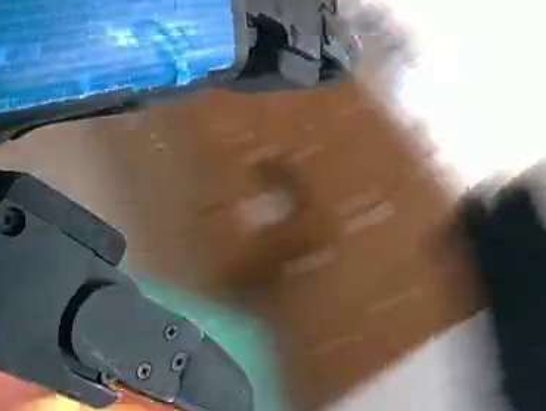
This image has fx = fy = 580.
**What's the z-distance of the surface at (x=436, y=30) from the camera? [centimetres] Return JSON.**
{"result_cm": 218.1}

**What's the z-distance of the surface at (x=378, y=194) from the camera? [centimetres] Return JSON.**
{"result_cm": 194.3}

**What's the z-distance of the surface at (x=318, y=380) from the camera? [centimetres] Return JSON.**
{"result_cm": 193.1}

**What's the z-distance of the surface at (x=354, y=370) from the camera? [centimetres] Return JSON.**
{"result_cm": 186.0}

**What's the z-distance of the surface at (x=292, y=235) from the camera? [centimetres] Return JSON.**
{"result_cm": 202.3}

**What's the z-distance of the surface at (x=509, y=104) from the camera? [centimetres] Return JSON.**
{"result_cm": 198.2}

